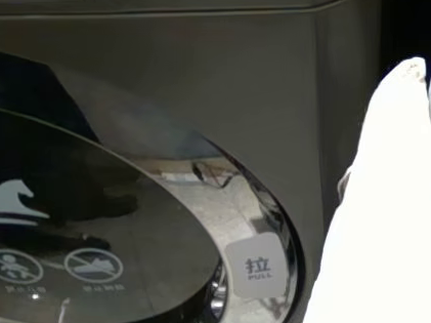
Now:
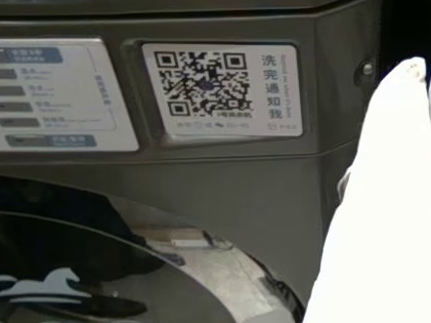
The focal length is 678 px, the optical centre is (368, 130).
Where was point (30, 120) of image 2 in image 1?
out of view
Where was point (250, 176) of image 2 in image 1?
[228, 41]
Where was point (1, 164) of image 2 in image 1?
out of view
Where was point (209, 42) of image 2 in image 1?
out of view
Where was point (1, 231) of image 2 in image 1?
out of view
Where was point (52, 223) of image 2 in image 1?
out of view
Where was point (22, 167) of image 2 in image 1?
out of view
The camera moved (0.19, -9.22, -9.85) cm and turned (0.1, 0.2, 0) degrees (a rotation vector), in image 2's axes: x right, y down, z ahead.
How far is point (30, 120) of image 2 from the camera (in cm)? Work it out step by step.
In image 1: out of view, so can't triangulate
Estimated depth: about 46.8 cm
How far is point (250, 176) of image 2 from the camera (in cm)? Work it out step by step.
In image 1: (228, 41)
Lens distortion: small
With the camera's turn undone = (228, 41) rotated by (-0.1, -0.2, 0) degrees = (226, 42)
Shift in y = 42 - 176 = -134 px
Pixels from centre = 42 - 130 = -88 px
Depth = (focal length * move down - pixels from centre * move ahead) / shift = (678 * (-9.22) - (-88) * (-9.85)) / (-134) = (-6251.16 - 866.8) / (-134) = -7117.96 / (-134) = 53.1 cm
